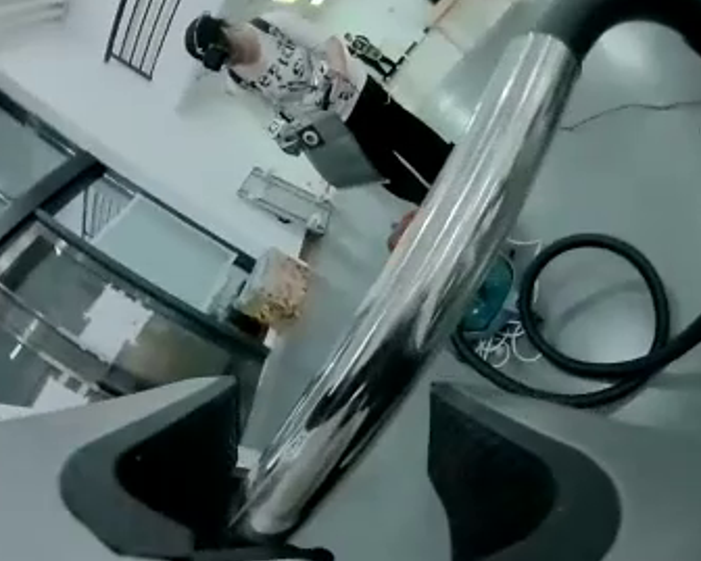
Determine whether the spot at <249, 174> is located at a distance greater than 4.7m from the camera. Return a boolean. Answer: false
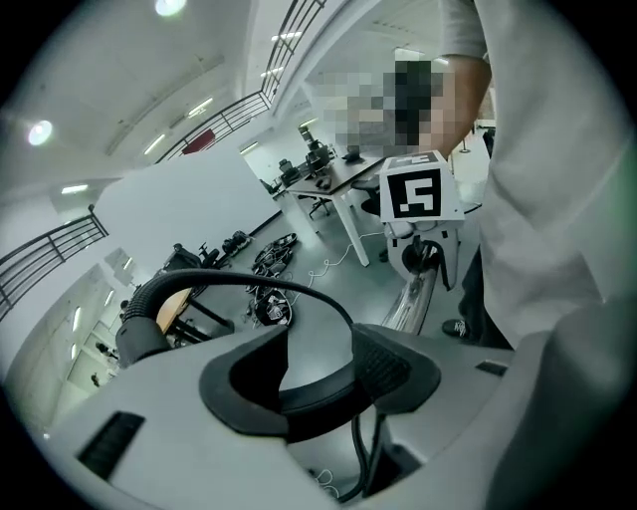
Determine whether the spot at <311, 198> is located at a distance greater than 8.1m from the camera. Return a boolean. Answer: false
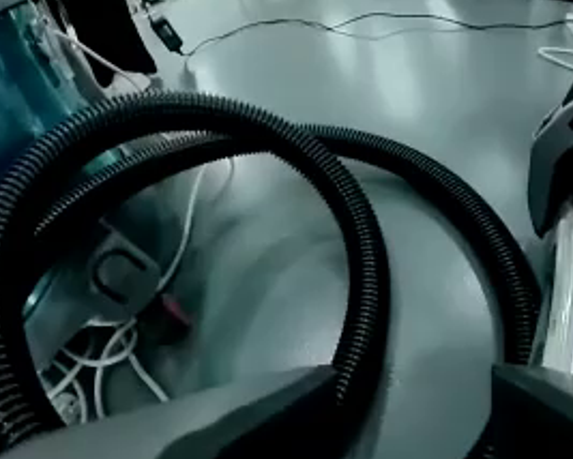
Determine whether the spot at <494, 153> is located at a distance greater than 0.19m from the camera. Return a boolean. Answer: true
